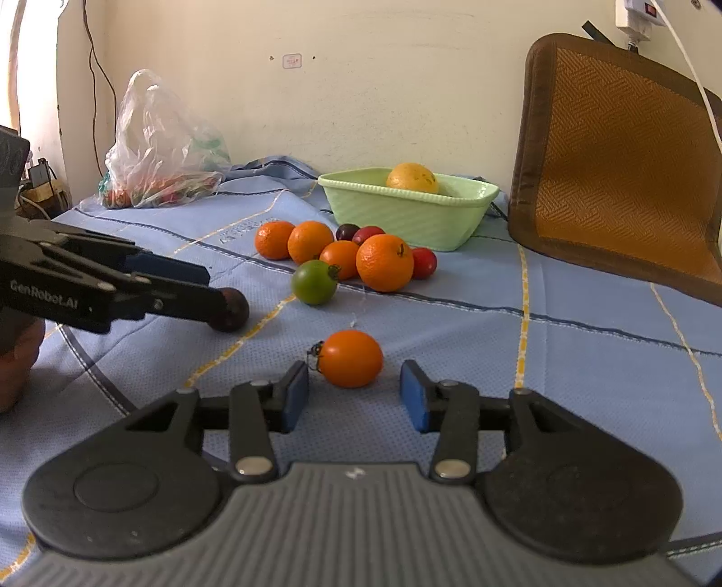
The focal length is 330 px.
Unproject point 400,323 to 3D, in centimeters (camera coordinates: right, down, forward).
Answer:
(3.1, 2.0, 21.0)

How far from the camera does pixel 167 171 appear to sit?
468 millimetres

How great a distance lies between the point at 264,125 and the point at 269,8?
21.7 centimetres

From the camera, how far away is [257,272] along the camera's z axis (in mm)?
270

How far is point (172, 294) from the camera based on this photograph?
0.14 meters

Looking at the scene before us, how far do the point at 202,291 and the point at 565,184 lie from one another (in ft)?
1.45

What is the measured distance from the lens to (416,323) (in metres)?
0.21

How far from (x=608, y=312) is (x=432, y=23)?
41.5 cm

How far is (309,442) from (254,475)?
0.09m

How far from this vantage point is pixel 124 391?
0.15 m

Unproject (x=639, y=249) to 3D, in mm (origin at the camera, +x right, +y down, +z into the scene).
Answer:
(392, -56, 332)

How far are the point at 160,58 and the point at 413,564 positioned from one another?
812 mm

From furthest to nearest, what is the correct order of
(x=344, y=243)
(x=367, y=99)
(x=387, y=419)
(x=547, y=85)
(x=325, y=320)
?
(x=367, y=99), (x=547, y=85), (x=344, y=243), (x=325, y=320), (x=387, y=419)

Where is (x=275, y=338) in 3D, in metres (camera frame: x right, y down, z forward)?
(-0.046, 0.028, 0.198)

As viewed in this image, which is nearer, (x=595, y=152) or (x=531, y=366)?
(x=531, y=366)

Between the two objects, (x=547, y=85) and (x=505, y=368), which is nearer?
(x=505, y=368)

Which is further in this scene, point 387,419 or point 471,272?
point 471,272

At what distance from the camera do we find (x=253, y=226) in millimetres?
363

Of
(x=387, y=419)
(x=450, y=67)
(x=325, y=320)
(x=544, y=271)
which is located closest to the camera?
(x=387, y=419)

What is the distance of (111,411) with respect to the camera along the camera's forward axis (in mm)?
142

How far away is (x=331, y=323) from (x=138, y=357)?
0.13 meters

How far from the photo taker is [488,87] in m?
0.37

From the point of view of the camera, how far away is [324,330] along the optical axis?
8.04 inches
